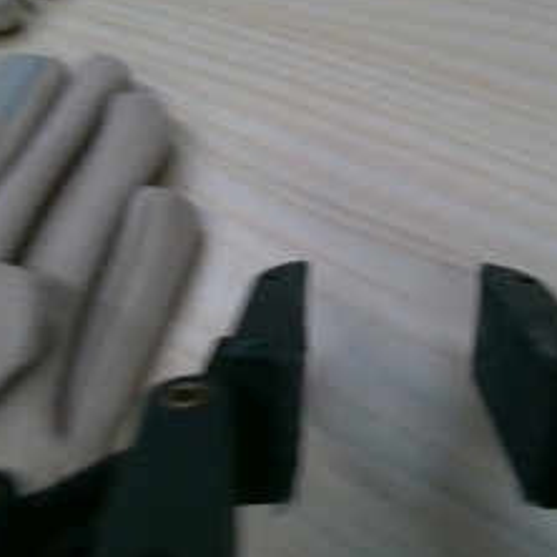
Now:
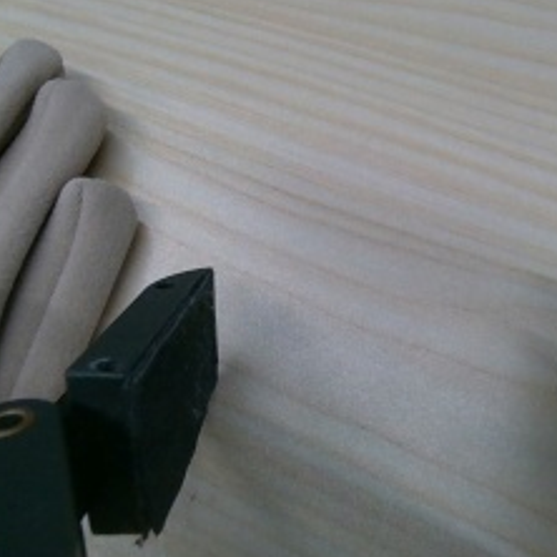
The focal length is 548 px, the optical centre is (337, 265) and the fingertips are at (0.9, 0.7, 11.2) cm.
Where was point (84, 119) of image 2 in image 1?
[151, 131]
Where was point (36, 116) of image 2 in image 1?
[108, 127]
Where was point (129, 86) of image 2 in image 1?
[190, 99]
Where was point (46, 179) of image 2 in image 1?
[118, 187]
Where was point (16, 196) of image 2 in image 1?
[93, 203]
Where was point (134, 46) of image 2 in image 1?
[195, 61]
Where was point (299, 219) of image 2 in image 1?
[347, 231]
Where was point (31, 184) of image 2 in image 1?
[105, 192]
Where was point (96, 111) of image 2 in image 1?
[162, 123]
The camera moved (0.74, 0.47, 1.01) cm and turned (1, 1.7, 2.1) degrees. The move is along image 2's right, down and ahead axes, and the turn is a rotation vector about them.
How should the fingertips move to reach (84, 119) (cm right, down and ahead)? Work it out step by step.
In image 1: (151, 131)
Lens distortion: small
Without the rotation = (151, 131) rotated by (-1, -1.7, -2.1) degrees = (129, 147)
Parallax in x = 129 - 84 = 45 px
Pixels from centre = 129 - 337 = -208 px
Depth = (focal length * move right - pixels from centre * move ahead) / parallax = (548 * 0.74 - (-208) * 1.01) / 45 = (405.52 - (-210.08)) / 45 = 615.6 / 45 = 13.7 cm
Right of the camera = (x - centre x) * depth / focal length = (84 - 337) * 13.7 / 548 = -6.3 cm
Down from the camera = (y - centre y) * depth / focal length = (119 - 265) * 13.7 / 548 = -3.6 cm
Offset = (right, down, depth) - fingertips = (-6.3, -3.6, 13.7) - (0.9, 0.7, 11.2) = (-7.2, -4.3, 2.5) cm
Between the fingers? no
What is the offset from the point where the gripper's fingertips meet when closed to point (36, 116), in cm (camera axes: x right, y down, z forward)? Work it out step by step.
In image 1: (108, 127)
Lens distortion: small
Without the rotation = (108, 127) rotated by (-1, -1.7, -2.1) degrees = (85, 144)
Parallax in x = 85 - 36 = 49 px
Pixels from centre = 85 - 337 = -252 px
Depth = (focal length * move right - pixels from centre * move ahead) / parallax = (548 * 0.74 - (-252) * 1.01) / 49 = (405.52 - (-254.52)) / 49 = 660.04 / 49 = 13.5 cm
Right of the camera = (x - centre x) * depth / focal length = (36 - 337) * 13.5 / 548 = -7.4 cm
Down from the camera = (y - centre y) * depth / focal length = (116 - 265) * 13.5 / 548 = -3.7 cm
Offset = (right, down, depth) - fingertips = (-7.4, -3.7, 13.5) - (0.9, 0.7, 11.2) = (-8.3, -4.4, 2.3) cm
Between the fingers? no
